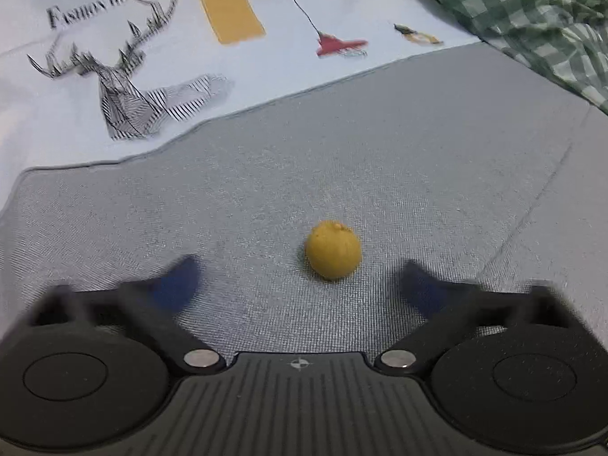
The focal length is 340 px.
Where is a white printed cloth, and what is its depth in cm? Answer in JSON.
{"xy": [80, 32], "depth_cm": 29.5}
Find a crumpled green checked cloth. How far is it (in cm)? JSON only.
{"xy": [527, 1], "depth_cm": 40.6}
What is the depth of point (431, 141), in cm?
23.5
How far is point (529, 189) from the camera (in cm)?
19.8
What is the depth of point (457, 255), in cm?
16.0
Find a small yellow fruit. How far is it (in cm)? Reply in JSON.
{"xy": [334, 250], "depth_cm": 14.1}
